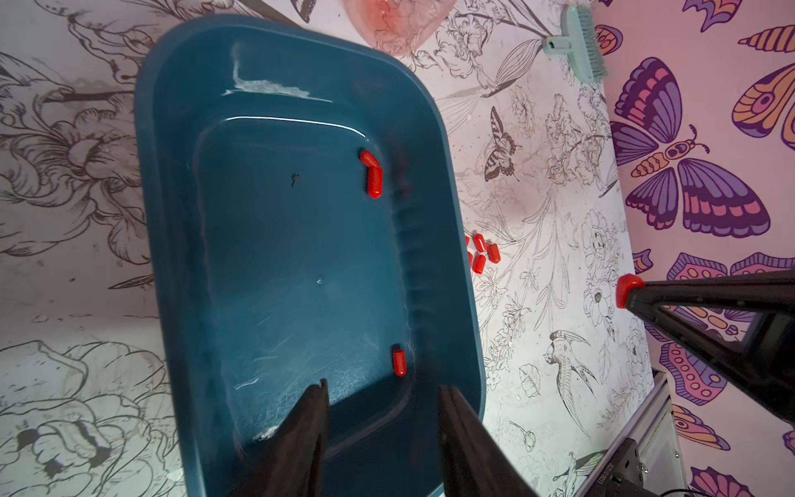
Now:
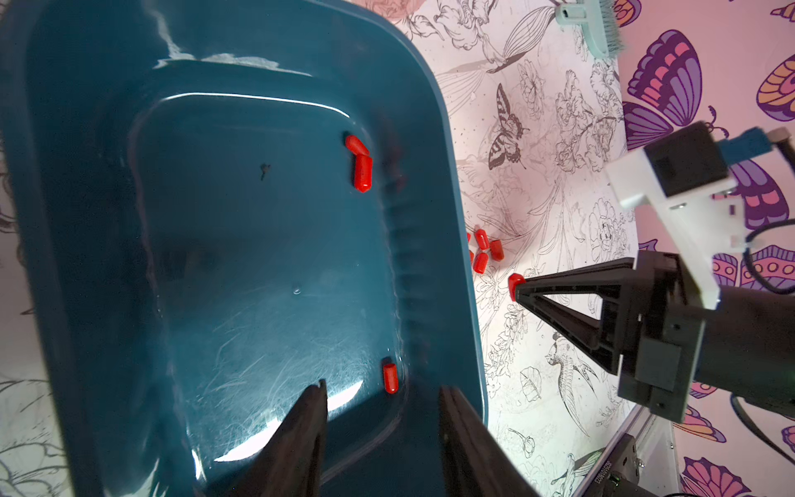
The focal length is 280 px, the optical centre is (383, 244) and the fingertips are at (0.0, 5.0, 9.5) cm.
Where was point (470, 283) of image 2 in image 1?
[469, 283]
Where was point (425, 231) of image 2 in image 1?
[428, 233]
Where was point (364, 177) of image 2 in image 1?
[375, 185]
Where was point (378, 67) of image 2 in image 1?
[386, 94]
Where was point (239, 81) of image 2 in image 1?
[278, 107]
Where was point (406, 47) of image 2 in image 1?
[410, 78]
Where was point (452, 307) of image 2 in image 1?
[453, 304]
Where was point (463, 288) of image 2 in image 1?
[463, 287]
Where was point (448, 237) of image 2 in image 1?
[449, 240]
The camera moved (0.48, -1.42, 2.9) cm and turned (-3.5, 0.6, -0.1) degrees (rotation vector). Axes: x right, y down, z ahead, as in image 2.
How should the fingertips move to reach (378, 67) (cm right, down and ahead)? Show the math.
In image 1: (386, 94)
Lens distortion: small
Without the rotation = (386, 94) rotated by (3.5, -0.6, 0.1) degrees = (383, 71)
Parallax in x = 383 - 378 = 5 px, too small to triangulate
Depth ≈ 15.3 cm
Right of the camera ≈ -0.3 cm
Down from the camera ≈ -9.1 cm
Offset = (right, down, depth) - fingertips = (-0.3, -9.1, 15.3) - (0.0, 5.0, 9.5) = (-0.3, -14.1, 5.8) cm
If I closed now, would that point be between the fingertips? no
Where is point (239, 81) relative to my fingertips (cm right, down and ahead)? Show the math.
In image 1: (278, 107)
Lens distortion: small
Without the rotation = (278, 107) rotated by (3.5, -0.6, 0.1) degrees = (271, 84)
Parallax in x = 271 - 239 = 32 px
Pixels from centre = 271 - 383 = -112 px
Depth = (focal length × move right - pixels from centre × move ahead) / parallax = (280 × 0.48 - (-112) × 2.9) / 32 = (134.4 - (-324.8)) / 32 = 459.2 / 32 = 14.3 cm
Right of the camera ≈ -7.3 cm
Down from the camera ≈ -7.8 cm
Offset = (right, down, depth) - fingertips = (-7.3, -7.8, 14.3) - (0.0, 5.0, 9.5) = (-7.3, -12.8, 4.8) cm
If I closed now, would that point be between the fingertips? no
